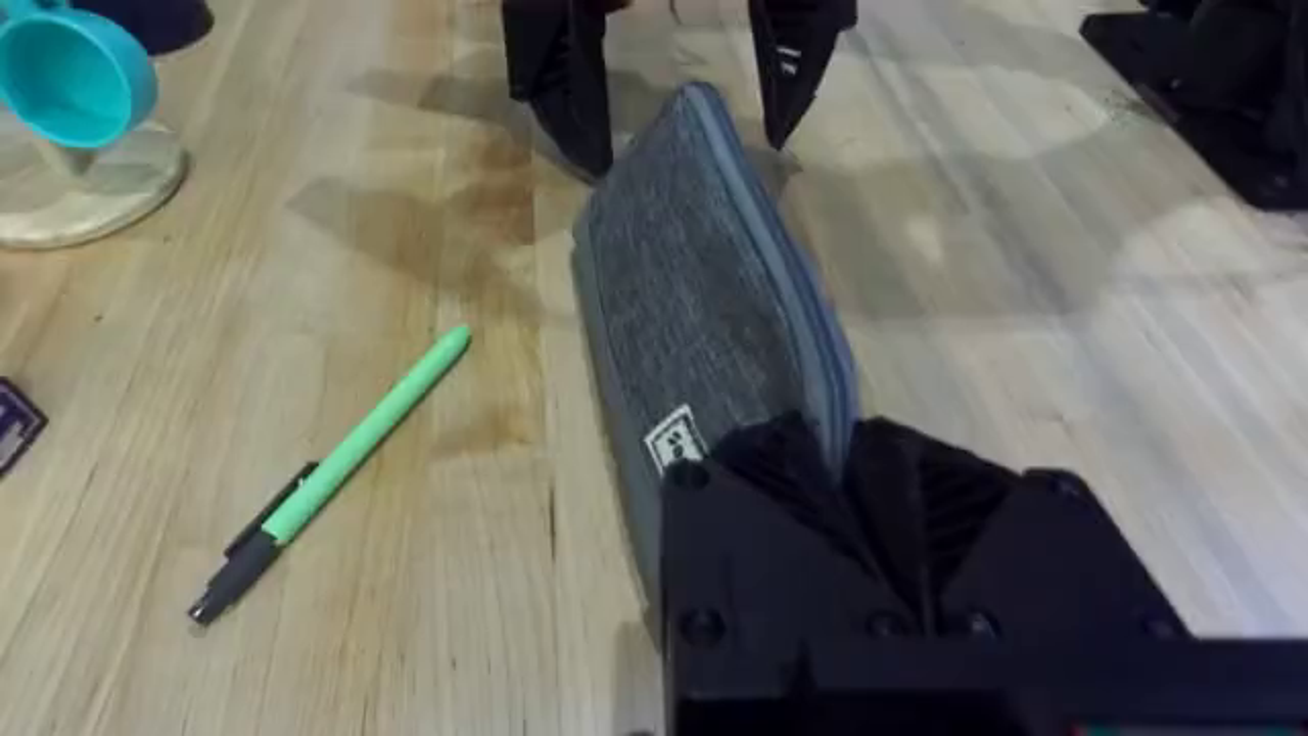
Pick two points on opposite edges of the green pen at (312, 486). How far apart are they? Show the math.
True size: about 14.1 cm
Edges: (192, 617), (459, 327)
Size in pixels = sqrt((459 - 192)^2 + (617 - 327)^2) = 394 px
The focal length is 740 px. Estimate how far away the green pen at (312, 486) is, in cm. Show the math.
Depth = focal length * true size / size in pixels = 740 * 14.1 / 394 = 26.5 cm
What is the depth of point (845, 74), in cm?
47.3
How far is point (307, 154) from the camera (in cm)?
40.5
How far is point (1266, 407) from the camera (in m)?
0.315
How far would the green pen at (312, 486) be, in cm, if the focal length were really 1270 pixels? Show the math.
Depth = focal length * true size / size in pixels = 1270 * 14.1 / 394 = 45.4 cm
